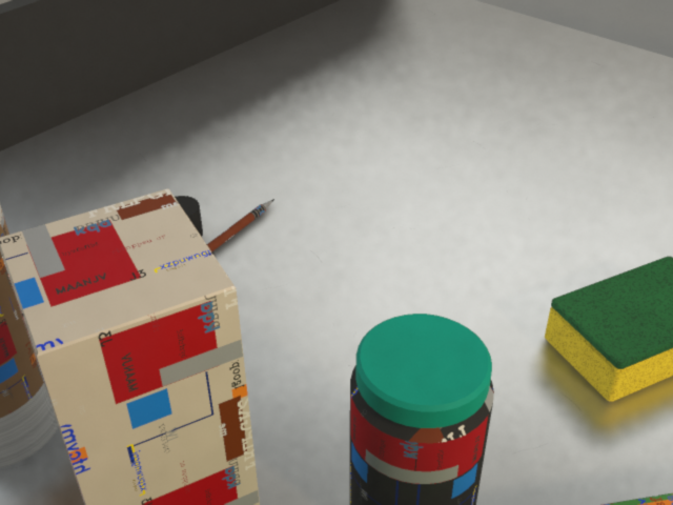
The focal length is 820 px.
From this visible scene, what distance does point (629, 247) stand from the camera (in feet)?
2.098

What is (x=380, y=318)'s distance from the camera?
1.901 ft

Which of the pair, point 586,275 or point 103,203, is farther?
point 103,203

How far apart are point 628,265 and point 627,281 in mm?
73

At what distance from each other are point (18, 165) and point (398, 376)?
50.1 centimetres

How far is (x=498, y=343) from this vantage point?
559 mm

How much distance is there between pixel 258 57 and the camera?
909mm

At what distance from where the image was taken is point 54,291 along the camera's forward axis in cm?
29.7

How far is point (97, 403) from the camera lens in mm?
298

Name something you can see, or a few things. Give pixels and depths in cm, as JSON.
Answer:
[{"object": "jar", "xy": [419, 412], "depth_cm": 36.3}, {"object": "pen", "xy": [238, 226], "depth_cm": 65.4}, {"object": "sponge", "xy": [641, 326], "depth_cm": 52.0}]

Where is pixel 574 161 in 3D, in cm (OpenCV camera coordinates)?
(21.0, -8.0, 73.6)

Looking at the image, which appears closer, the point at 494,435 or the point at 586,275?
the point at 494,435

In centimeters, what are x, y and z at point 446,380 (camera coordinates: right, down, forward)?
(4.9, 5.8, 37.4)

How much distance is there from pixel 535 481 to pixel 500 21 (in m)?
0.648

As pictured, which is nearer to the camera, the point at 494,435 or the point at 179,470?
the point at 179,470

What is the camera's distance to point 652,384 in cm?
53.0

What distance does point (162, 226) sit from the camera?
32.8 cm

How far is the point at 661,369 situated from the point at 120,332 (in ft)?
1.209
